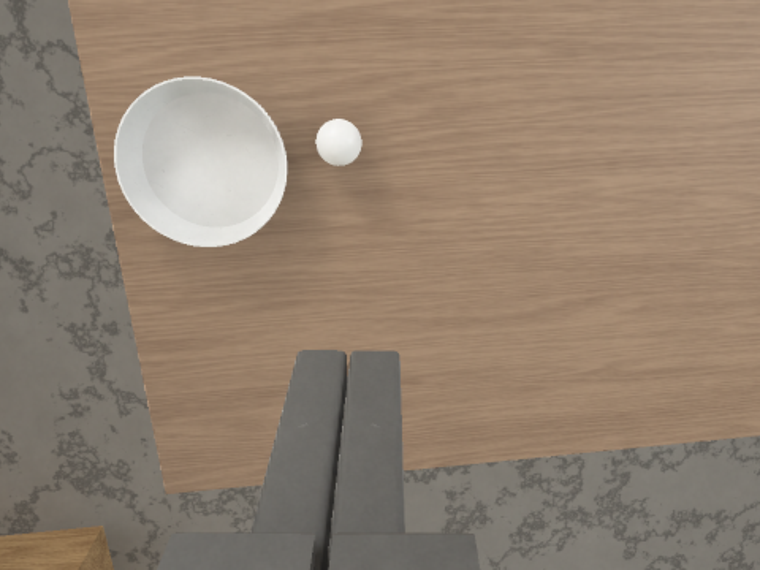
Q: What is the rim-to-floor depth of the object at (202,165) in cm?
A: 3.5
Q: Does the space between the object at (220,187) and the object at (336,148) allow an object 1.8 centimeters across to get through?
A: Yep
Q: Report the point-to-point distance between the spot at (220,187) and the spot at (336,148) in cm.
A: 11.6
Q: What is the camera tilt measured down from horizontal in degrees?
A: 72
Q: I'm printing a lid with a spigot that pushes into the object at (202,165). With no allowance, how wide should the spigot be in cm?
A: 13.5
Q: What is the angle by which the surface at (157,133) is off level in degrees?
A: 0
